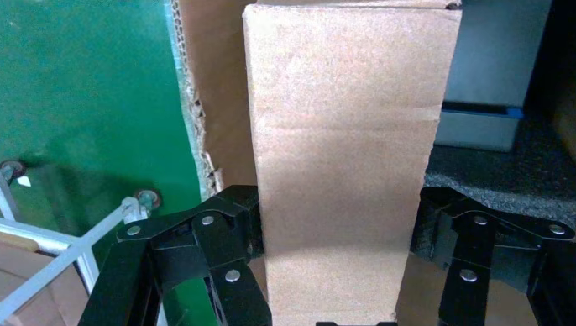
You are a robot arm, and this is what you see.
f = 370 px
point [179, 38] camera range = 16.6 centimeters
direct distance point [30, 202]–the small box @ [345, 146] = 166.6 centimeters
point [552, 193] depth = 30.4 centimeters
spatial distance point [204, 24] to point [552, 193] = 31.2 centimeters
closer to camera (point [28, 6] vs point [287, 260]) = point [287, 260]
the small box @ [345, 146] camera depth = 11.7 centimeters
point [30, 202] vs point [341, 195] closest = point [341, 195]
spatial distance point [28, 6] to point [287, 260] = 109.3 centimeters
